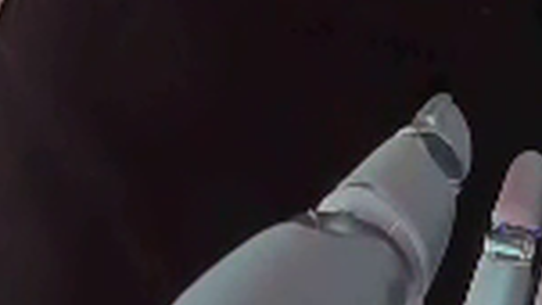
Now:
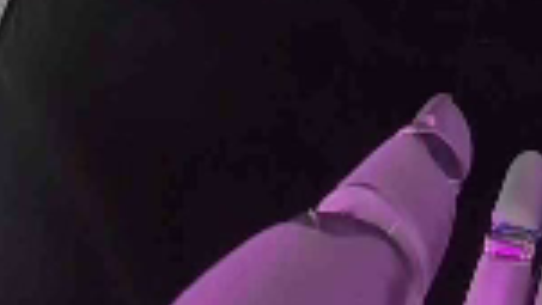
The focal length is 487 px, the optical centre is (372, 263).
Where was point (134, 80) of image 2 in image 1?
[138, 59]
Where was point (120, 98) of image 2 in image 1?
[124, 77]
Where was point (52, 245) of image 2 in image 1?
[57, 224]
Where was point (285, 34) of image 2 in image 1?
[289, 11]
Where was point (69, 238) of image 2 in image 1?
[75, 217]
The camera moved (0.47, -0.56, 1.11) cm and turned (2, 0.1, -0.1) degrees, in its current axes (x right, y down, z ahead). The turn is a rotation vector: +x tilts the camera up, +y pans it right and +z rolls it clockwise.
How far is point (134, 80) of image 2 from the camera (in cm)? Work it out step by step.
Match in image 1: (138, 59)
Lens distortion: too large to triangulate
Estimated depth ≈ 79.7 cm
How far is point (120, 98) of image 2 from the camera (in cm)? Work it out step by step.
Match in image 1: (124, 77)
Lens distortion: too large to triangulate
Estimated depth ≈ 80.0 cm
